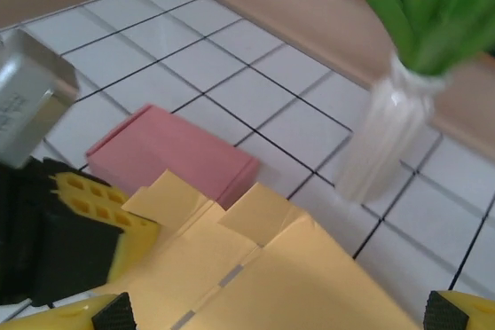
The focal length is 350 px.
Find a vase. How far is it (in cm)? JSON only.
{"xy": [401, 103], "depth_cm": 30.3}
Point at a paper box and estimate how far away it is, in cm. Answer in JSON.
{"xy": [251, 302], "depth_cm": 22.8}
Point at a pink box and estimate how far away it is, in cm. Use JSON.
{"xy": [155, 141], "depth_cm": 38.6}
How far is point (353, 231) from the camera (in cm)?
40.1
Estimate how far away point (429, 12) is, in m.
0.248
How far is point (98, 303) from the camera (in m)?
0.082
